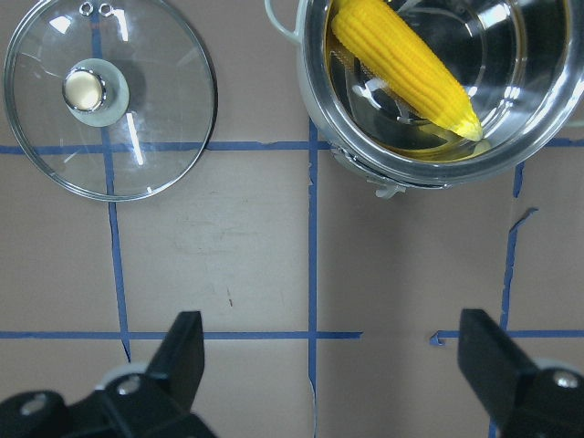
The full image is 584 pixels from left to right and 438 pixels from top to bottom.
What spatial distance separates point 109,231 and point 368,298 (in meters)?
0.325

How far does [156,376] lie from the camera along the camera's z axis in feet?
0.353

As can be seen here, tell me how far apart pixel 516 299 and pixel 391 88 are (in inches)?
12.23

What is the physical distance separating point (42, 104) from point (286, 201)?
298 mm

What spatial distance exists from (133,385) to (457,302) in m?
0.493

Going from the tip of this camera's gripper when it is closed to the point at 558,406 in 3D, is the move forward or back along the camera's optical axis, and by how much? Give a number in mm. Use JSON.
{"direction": "back", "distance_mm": 69}

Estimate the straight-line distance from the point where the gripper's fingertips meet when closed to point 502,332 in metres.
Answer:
0.059

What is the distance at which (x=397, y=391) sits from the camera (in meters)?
0.552

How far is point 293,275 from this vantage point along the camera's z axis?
52.2 centimetres

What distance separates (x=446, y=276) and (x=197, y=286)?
306 mm

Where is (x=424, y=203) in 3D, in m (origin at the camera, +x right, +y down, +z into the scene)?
(0.147, -0.017, 0.503)

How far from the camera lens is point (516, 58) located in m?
0.400

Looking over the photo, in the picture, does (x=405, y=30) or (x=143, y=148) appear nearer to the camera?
(x=405, y=30)

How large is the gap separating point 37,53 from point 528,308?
65.0 centimetres

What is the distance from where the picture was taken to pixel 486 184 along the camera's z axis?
0.498 meters

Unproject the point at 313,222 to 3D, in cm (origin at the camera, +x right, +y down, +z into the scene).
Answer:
(1.6, 0.6, 50.9)

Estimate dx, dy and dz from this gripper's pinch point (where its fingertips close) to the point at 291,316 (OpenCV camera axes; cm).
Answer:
(-2.2, 8.5, 37.4)

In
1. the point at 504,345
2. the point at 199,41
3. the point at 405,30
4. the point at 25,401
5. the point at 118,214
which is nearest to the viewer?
the point at 25,401

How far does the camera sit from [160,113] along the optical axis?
48.5cm

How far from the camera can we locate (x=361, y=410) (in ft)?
1.832

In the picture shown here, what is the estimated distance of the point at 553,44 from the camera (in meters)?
0.359

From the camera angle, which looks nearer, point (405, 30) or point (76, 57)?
point (405, 30)

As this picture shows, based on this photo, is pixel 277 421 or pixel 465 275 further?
pixel 277 421

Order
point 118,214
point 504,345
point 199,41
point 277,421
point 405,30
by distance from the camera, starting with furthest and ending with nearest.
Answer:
point 277,421 > point 118,214 > point 199,41 > point 405,30 > point 504,345

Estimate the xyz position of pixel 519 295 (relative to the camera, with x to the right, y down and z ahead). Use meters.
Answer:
(0.271, 0.096, 0.525)

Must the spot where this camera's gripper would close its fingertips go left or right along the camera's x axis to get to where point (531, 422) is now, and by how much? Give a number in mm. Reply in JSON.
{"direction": "right", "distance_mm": 31}

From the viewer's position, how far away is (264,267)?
0.521 metres
